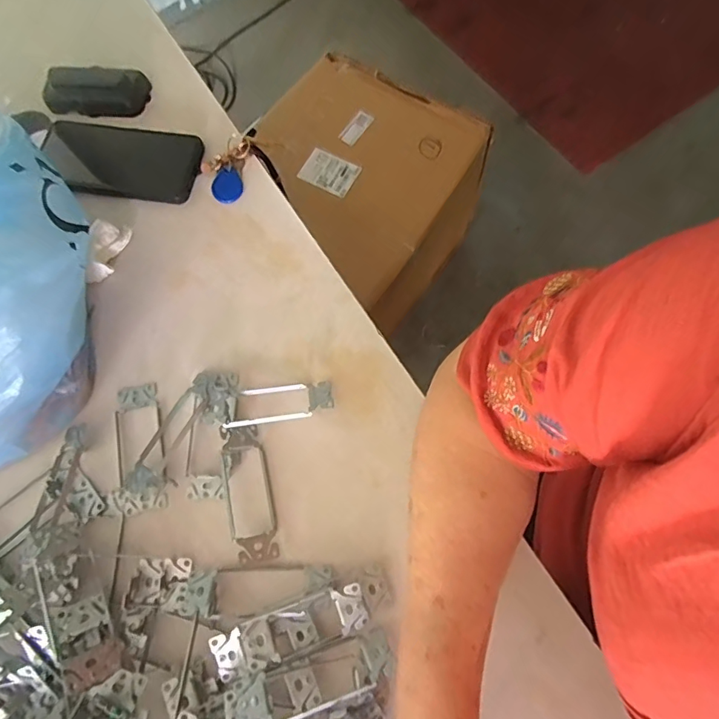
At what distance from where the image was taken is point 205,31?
157.3 cm

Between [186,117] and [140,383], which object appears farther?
[186,117]

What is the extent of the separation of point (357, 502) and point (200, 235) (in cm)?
28.9

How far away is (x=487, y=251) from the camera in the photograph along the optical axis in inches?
48.07

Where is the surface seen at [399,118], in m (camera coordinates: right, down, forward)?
(0.079, -0.471, 0.926)

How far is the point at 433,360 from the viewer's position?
1192 millimetres

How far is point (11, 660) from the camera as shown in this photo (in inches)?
12.89

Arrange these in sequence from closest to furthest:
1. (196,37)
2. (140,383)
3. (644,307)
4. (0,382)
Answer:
(644,307)
(0,382)
(140,383)
(196,37)

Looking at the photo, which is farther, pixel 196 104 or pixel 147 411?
pixel 196 104

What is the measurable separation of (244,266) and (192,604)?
28.4 centimetres

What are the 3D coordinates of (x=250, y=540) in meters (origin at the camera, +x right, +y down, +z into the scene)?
(-0.082, 0.137, 0.358)

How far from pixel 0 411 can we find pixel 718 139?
1.79m

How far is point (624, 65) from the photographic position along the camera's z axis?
140.0 centimetres

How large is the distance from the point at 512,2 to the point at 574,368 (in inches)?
66.05

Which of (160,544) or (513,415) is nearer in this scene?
(513,415)

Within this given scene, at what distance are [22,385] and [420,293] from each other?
0.94 metres

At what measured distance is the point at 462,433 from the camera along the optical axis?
1.031 feet

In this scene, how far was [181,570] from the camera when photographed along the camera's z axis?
36.2 cm

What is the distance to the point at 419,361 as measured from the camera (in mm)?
1196

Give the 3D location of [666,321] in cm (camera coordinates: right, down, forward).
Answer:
(12.6, -1.6, 19.4)

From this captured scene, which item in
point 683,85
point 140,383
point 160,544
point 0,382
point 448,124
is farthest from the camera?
point 683,85

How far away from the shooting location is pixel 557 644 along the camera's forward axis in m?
0.34

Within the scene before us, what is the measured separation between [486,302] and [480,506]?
0.98 metres
